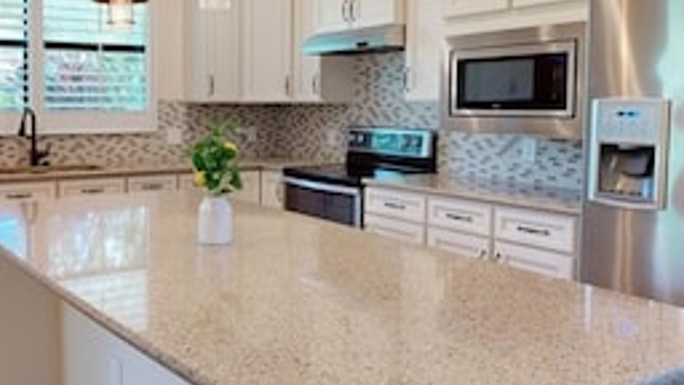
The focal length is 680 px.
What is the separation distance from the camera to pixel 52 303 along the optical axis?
2685 millimetres

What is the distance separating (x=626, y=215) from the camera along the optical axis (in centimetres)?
269

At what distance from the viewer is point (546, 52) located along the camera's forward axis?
3.25 m

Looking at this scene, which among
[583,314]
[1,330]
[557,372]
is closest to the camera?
[557,372]

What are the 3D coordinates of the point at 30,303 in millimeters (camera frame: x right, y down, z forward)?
(-1280, 457, 2608)

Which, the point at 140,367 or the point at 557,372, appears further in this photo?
the point at 140,367

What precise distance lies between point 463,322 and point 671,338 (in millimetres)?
363

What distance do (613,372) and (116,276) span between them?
1.06 metres

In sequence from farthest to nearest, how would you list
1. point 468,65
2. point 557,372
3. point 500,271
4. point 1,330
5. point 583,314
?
point 468,65
point 1,330
point 500,271
point 583,314
point 557,372

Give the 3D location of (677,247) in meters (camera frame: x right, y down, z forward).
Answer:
(1.05, 0.16, 2.57)

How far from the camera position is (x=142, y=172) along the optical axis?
4235mm

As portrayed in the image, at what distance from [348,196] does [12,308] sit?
78.9 inches

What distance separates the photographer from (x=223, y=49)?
4.82 metres

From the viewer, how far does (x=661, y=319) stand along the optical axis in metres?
1.58

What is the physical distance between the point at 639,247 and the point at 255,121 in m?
3.33

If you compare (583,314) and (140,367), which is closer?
(583,314)

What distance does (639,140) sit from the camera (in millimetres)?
2605

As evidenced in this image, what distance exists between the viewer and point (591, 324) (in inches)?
59.6

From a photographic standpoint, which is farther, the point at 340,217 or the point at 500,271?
the point at 340,217

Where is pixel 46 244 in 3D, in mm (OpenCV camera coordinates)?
(-902, 161, 1936)

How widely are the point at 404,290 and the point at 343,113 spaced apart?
133 inches

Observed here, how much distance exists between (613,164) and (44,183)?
295 centimetres

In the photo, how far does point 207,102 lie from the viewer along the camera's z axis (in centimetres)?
499
